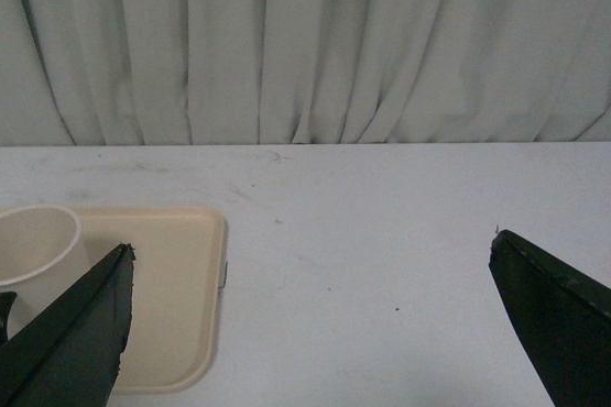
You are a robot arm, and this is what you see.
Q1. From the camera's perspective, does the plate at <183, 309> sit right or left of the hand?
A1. left

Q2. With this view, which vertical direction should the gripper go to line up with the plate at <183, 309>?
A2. down

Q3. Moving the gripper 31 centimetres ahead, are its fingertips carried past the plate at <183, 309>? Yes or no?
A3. yes

